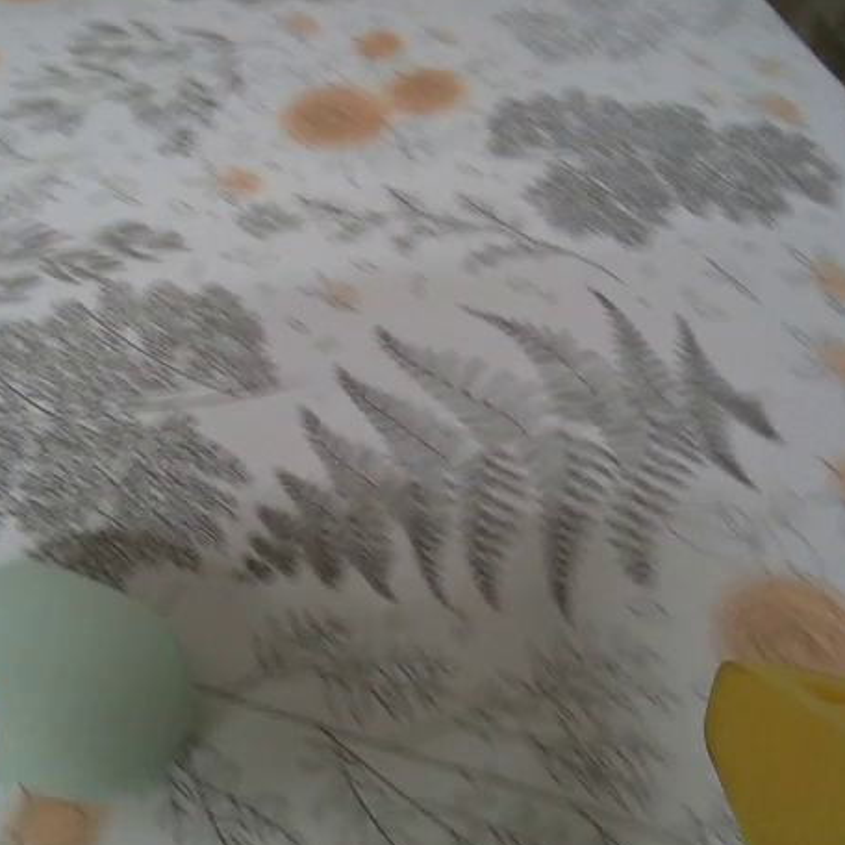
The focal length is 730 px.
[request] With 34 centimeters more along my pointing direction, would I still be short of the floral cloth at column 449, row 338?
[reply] no
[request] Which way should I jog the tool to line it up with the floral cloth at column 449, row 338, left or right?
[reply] With respect to the fingers, the floral cloth at column 449, row 338 is located on the right.
